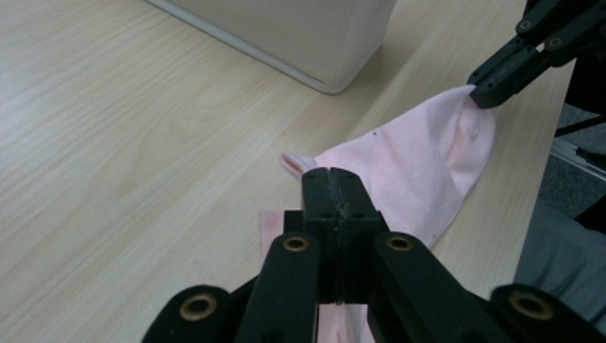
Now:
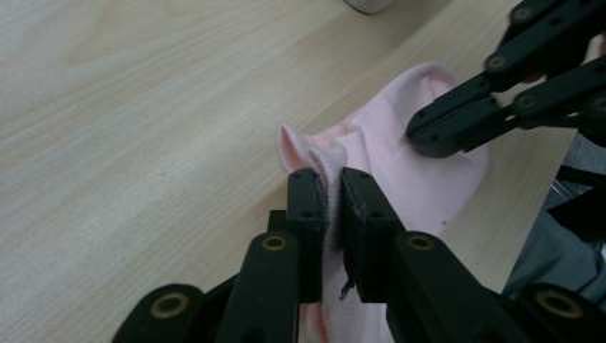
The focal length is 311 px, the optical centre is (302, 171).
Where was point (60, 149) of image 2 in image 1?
[122, 259]
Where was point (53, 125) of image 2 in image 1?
[116, 242]
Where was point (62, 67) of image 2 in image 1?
[117, 199]
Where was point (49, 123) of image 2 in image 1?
[113, 242]
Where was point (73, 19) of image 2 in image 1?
[120, 162]
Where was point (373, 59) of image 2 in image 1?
[347, 128]
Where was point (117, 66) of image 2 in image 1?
[153, 188]
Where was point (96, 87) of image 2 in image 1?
[140, 208]
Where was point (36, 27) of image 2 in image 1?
[98, 175]
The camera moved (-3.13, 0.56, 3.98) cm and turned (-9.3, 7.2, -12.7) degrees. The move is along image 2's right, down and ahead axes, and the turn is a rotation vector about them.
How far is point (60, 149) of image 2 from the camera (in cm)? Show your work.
Match in image 1: (122, 259)
Lens distortion: small
Without the rotation = (122, 259) rotated by (9.3, -7.2, 12.7) degrees = (60, 164)
Parallax in y = 164 - 149 = 15 px
Pixels from centre = 164 - 171 = -7 px
Depth = (focal length · move down - pixels from centre · move ahead) / parallax = (311 · 0.56 - (-7) · 3.98) / 15 = (174.16 - (-27.86)) / 15 = 202.02 / 15 = 13.5 cm
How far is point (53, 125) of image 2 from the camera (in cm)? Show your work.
Match in image 1: (116, 242)
Lens distortion: small
Without the rotation = (116, 242) rotated by (9.3, -7.2, 12.7) degrees = (55, 145)
Parallax in y = 145 - 125 = 20 px
Pixels from centre = 145 - 171 = -26 px
Depth = (focal length · move down - pixels from centre · move ahead) / parallax = (311 · 0.56 - (-26) · 3.98) / 20 = (174.16 - (-103.48)) / 20 = 277.64 / 20 = 13.9 cm
